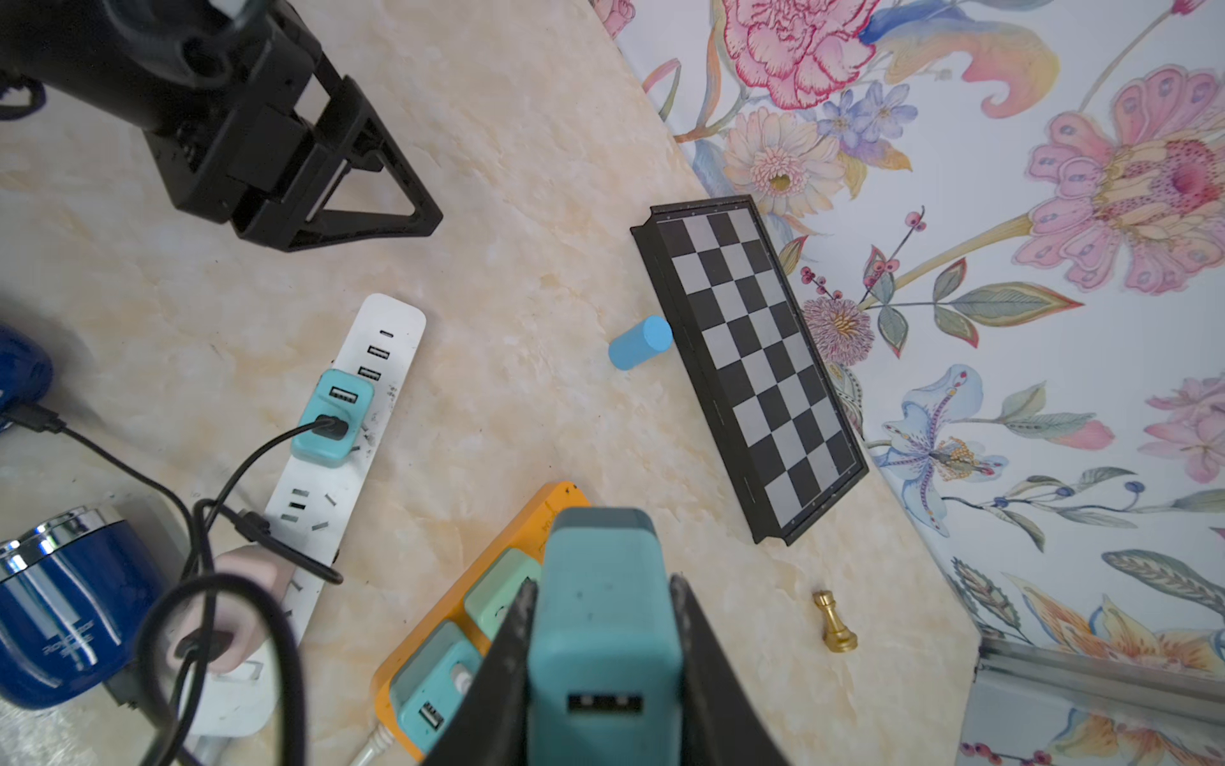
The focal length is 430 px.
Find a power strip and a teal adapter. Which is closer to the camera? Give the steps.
Power strip: pixel (308, 512), depth ≈ 25.1 cm
Teal adapter: pixel (606, 660), depth ≈ 6.8 cm
Compare the depths: 6.8 < 25.1
Answer: teal adapter
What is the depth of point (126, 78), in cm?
12.3
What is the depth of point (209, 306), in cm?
25.8
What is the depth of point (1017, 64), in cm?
33.2
